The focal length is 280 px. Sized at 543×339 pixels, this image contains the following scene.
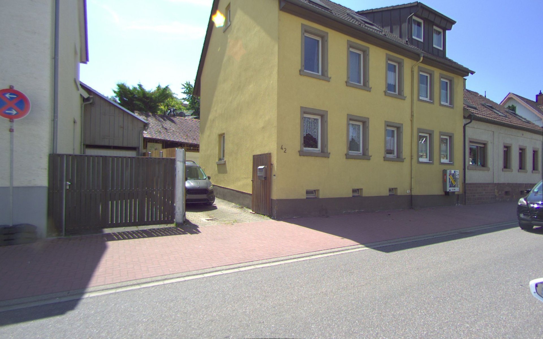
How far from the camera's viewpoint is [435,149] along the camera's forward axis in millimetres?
13688

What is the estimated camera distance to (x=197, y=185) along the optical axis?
10.4 meters

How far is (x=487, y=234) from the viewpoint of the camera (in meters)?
7.54

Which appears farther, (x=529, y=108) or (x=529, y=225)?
(x=529, y=108)

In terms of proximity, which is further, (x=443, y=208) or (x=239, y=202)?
(x=443, y=208)

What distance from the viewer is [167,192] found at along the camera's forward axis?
24.3 feet

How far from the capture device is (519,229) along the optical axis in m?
8.18

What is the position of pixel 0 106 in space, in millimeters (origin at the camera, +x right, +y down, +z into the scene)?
(-5331, -1218, 5433)

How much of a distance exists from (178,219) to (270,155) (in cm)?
343

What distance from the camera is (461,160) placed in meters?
14.8

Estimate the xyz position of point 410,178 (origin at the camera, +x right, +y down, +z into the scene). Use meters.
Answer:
(6.17, 0.29, 12.55)

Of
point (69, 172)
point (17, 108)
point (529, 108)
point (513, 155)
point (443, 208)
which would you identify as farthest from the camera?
point (529, 108)

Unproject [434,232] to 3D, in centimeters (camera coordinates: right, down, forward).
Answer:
(456, 166, 790)

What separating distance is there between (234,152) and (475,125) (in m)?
13.6

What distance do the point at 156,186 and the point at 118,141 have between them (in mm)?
8582

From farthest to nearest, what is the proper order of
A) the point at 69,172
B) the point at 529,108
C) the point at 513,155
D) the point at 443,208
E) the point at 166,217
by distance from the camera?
1. the point at 529,108
2. the point at 513,155
3. the point at 443,208
4. the point at 166,217
5. the point at 69,172

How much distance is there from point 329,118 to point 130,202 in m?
6.98

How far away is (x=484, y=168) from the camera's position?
53.3 ft

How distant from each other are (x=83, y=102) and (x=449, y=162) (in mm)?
18372

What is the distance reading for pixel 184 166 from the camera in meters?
7.94

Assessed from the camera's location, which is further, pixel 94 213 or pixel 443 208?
pixel 443 208

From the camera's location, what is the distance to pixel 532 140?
19.8m

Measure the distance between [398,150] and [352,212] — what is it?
3.89 metres
